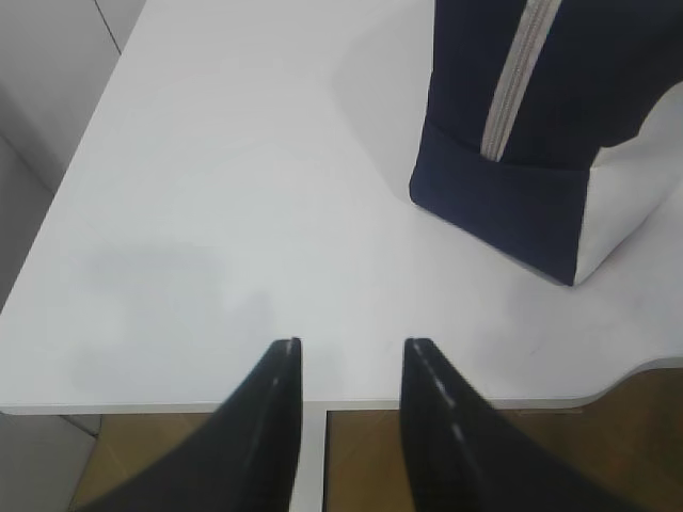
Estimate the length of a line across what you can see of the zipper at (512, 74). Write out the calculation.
Real size ≈ 1.3 cm
Edge pixels: (502, 71), (529, 81)
Apparent size = √((529 − 502)² + (81 − 71)²) = 29 px
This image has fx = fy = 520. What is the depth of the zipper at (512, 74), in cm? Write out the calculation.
Distance from the camera = focal length × real size ÷ apparent size = 520 × 1.3 ÷ 29 = 23.3 cm
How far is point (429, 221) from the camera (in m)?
0.365
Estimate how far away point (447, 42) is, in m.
0.248
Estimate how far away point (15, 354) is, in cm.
32.9
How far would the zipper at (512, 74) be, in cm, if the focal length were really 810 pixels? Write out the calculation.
Distance from the camera = focal length × real size ÷ apparent size = 810 × 1.3 ÷ 29 = 36.3 cm
